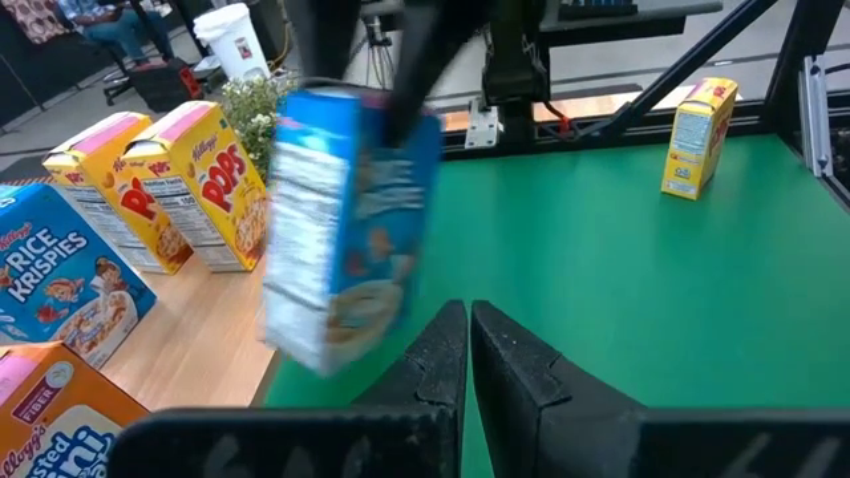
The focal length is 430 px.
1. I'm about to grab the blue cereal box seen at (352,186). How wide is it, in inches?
2.9
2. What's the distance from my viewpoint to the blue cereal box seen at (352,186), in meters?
0.169
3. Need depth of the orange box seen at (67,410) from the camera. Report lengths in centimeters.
16.6
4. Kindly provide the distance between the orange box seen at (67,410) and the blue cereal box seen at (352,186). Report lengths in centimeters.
14.2
